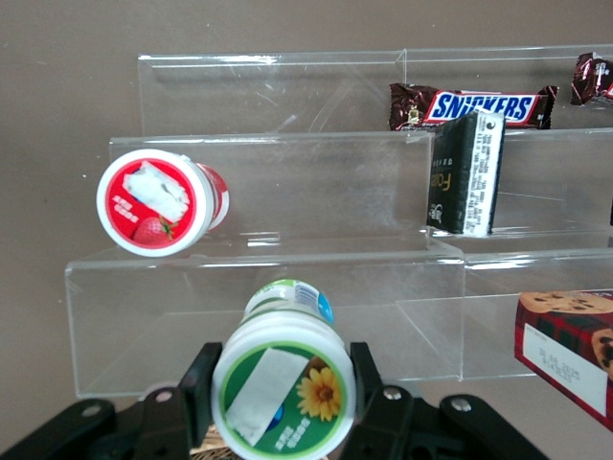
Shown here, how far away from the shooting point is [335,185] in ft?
0.918

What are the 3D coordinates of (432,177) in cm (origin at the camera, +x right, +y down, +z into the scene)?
(8.5, -3.7, 25.8)

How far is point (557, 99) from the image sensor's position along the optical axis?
350 mm

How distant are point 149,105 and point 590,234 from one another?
16.04 inches

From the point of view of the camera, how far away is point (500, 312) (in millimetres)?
223

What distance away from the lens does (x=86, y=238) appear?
0.351 metres

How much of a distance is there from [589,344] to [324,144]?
0.643ft

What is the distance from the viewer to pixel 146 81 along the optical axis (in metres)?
0.339

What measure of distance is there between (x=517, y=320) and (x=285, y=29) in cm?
30.7

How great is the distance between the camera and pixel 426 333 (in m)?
0.222

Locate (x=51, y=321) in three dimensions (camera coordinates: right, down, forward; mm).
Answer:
(-254, 89, 357)

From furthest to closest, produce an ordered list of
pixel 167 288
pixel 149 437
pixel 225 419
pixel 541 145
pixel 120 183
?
1. pixel 541 145
2. pixel 167 288
3. pixel 120 183
4. pixel 225 419
5. pixel 149 437

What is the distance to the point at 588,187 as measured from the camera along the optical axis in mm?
331

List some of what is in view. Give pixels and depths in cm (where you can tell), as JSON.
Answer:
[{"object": "red gum", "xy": [160, 201], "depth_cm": 18.2}, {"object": "clear stepped rack", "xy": [288, 269]}, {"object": "green gum", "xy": [284, 386], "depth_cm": 13.4}]

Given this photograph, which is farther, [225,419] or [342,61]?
[342,61]

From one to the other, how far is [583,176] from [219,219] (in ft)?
1.046

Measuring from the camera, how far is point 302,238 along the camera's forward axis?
0.284 meters

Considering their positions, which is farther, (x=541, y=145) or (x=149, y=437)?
(x=541, y=145)
